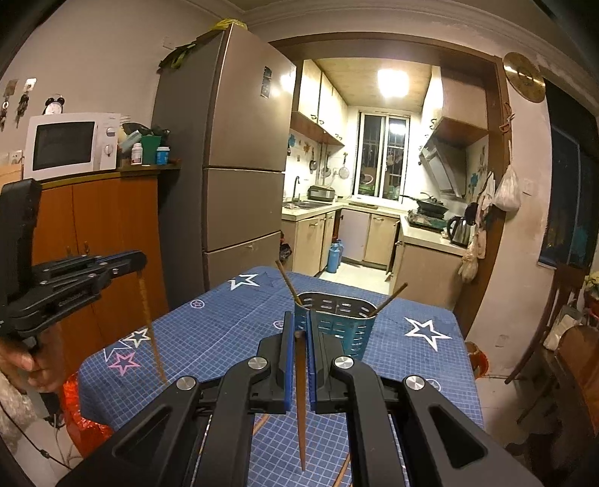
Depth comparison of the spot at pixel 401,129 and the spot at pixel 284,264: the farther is the spot at pixel 401,129.
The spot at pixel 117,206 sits 0.7 m from the camera.
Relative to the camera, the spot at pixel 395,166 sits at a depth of 3.2 m.
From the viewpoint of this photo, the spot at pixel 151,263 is 0.9 m away.
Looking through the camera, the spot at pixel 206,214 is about 0.9 m away.
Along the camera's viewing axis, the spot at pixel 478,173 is 1.4 m out.
